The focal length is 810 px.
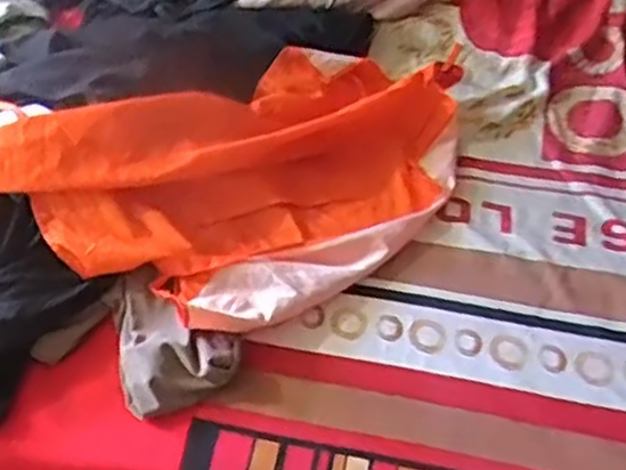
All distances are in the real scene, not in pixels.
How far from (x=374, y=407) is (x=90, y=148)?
1.739 ft

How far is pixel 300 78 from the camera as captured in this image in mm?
1299

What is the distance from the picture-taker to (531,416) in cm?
98.9

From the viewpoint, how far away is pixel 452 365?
104.2 cm

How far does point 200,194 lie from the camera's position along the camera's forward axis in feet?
3.751

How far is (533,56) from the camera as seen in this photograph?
4.551ft

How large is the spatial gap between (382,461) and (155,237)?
0.422 meters

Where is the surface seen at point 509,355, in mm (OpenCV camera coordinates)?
(251, 154, 1049)

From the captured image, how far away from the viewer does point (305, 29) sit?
4.423ft

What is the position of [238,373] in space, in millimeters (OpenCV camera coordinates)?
(-93, 173, 1014)

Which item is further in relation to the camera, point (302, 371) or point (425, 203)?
point (425, 203)

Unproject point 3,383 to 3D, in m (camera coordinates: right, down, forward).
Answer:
(-0.402, 0.193, 1.050)

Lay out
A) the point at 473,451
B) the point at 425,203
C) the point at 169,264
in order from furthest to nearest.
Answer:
the point at 425,203
the point at 169,264
the point at 473,451

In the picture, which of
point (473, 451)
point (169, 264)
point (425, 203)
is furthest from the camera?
point (425, 203)

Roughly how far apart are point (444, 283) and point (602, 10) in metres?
0.580

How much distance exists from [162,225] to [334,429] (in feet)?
1.214

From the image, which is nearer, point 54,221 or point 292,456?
point 292,456

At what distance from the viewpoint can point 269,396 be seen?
1013 millimetres

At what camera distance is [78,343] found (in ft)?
3.558

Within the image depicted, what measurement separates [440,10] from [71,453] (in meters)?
0.970

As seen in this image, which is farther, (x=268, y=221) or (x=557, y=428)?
(x=268, y=221)

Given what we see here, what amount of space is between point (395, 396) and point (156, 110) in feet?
1.783

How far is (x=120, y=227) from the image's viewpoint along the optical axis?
1143 mm
